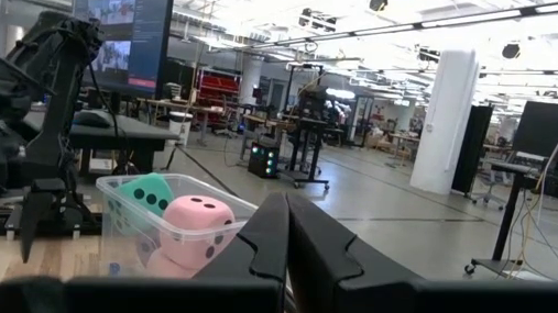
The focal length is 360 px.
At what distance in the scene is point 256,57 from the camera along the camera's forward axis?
245.61 inches

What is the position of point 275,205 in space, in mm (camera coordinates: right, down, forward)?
(-1, 13, 93)

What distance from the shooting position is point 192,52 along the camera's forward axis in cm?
599.8

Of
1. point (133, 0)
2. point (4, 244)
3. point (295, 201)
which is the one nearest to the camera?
point (295, 201)

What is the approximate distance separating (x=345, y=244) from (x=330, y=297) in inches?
0.48

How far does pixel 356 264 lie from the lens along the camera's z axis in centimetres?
6.5

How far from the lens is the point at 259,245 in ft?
0.232

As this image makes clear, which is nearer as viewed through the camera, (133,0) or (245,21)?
(133,0)

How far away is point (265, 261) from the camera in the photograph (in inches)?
2.54

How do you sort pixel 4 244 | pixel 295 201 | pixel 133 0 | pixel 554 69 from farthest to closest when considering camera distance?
pixel 554 69, pixel 133 0, pixel 4 244, pixel 295 201

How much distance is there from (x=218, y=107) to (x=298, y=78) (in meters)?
1.512

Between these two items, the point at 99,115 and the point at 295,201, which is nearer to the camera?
the point at 295,201

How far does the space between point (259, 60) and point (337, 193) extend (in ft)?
9.139

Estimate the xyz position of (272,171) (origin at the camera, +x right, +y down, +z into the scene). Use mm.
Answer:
(-103, 213, 5058)

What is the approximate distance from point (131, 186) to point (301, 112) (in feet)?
15.177

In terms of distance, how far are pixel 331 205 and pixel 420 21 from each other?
11.468ft

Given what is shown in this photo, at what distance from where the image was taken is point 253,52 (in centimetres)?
616.8

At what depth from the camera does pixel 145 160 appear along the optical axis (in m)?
1.329

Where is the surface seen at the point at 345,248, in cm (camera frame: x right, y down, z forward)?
(1.3, 1.8, 7.1)

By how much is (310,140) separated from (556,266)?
3073mm

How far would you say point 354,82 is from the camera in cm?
663.2

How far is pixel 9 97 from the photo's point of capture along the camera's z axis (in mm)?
440

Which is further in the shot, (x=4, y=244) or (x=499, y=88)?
(x=499, y=88)
